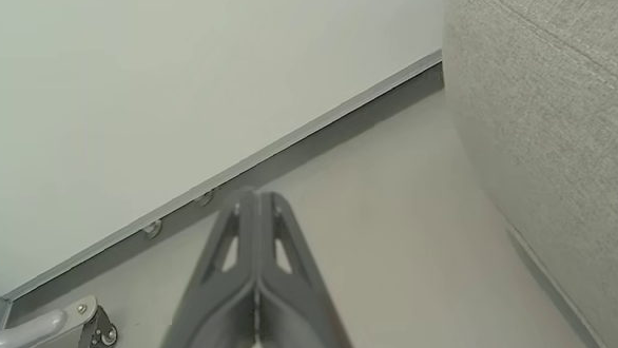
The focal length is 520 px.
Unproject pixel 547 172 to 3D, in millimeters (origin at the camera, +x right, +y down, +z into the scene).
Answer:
(130, -1, 303)

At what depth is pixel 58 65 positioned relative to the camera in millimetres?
621

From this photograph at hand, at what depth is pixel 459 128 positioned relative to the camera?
0.459 metres

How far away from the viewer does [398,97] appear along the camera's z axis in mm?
826

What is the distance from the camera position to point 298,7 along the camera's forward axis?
0.649 meters

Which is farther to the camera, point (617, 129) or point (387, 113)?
point (387, 113)

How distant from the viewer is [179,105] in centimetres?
69.6

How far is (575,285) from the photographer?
0.347m

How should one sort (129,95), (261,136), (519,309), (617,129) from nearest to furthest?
(617,129) → (519,309) → (129,95) → (261,136)

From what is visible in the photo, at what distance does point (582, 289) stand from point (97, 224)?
0.681m

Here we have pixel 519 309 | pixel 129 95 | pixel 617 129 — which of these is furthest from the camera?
pixel 129 95

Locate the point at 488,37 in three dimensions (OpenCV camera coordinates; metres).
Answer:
(0.111, -0.085, 0.339)

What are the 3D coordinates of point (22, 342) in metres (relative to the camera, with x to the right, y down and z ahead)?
(-0.430, 0.256, 0.732)

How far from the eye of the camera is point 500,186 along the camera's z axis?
41.2 centimetres

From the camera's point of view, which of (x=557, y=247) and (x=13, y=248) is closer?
(x=557, y=247)

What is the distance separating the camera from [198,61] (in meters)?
0.662

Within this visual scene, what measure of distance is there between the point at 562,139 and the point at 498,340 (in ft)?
1.021

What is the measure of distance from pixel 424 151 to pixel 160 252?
45.5cm

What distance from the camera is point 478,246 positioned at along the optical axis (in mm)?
607

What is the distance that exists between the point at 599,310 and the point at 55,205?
0.703 meters

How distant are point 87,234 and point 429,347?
1.801 ft

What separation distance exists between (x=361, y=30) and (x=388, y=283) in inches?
12.69

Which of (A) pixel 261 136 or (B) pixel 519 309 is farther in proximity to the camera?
(A) pixel 261 136
